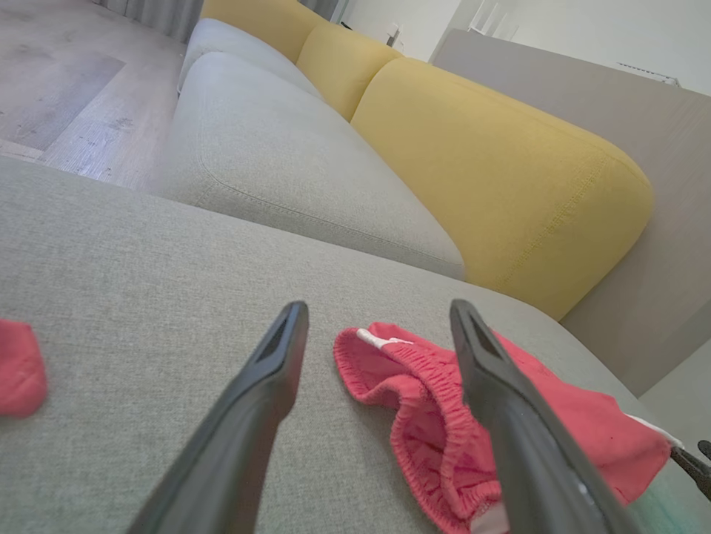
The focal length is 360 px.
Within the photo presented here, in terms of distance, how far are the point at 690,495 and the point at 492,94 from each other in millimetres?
945

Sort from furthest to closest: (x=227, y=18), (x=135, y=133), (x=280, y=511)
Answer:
(x=227, y=18) → (x=135, y=133) → (x=280, y=511)

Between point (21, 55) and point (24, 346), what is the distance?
1762mm

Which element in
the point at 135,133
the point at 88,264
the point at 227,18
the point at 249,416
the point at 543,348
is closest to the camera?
the point at 249,416

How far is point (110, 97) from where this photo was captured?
4.559 ft

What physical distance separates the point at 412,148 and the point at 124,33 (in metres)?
2.216

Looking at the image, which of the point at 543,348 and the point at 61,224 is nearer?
the point at 61,224

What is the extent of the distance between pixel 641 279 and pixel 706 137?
1.111 feet

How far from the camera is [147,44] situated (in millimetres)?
2325

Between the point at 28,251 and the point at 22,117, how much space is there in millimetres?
1159

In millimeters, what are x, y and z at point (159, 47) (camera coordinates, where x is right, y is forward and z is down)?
(-1255, 2399, -1406)

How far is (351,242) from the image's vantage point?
1.917 feet

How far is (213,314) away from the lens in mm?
215

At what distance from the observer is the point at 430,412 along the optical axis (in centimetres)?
18.9

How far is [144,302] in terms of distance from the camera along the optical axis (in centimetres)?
20.0

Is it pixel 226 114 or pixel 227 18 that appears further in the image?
pixel 227 18

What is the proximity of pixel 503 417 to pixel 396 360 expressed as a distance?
12.8cm

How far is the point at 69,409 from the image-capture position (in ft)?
0.458

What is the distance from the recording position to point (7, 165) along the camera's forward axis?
264 mm

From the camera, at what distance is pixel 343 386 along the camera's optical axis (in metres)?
0.214

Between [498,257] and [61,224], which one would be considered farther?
[498,257]

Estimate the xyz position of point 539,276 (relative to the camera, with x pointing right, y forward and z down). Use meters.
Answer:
(0.388, 0.740, 0.019)

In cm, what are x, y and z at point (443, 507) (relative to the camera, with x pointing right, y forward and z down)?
(4.1, 16.2, 11.4)
